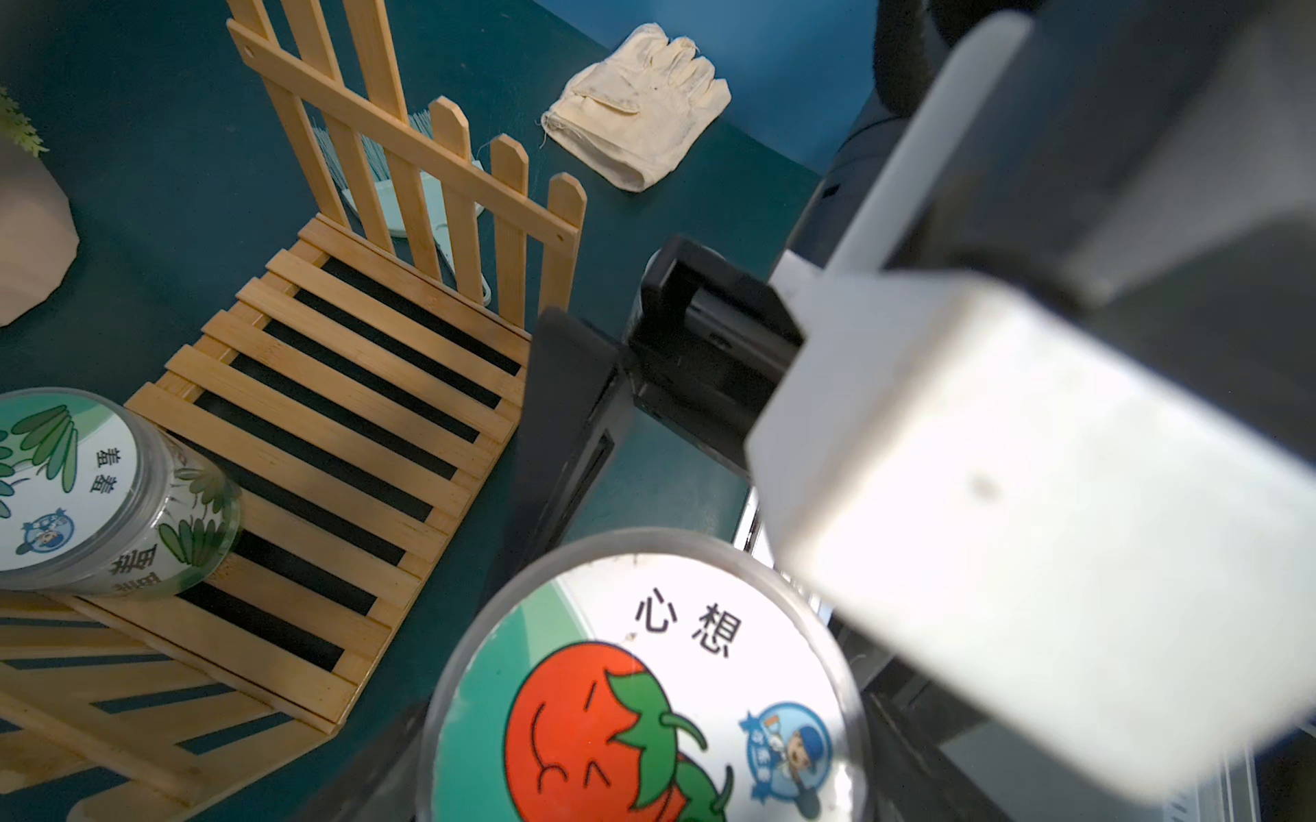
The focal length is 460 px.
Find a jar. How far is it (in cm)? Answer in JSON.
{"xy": [120, 515], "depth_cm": 20.0}
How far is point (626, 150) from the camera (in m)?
0.473
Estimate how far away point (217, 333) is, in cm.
31.1
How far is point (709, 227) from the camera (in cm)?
48.9
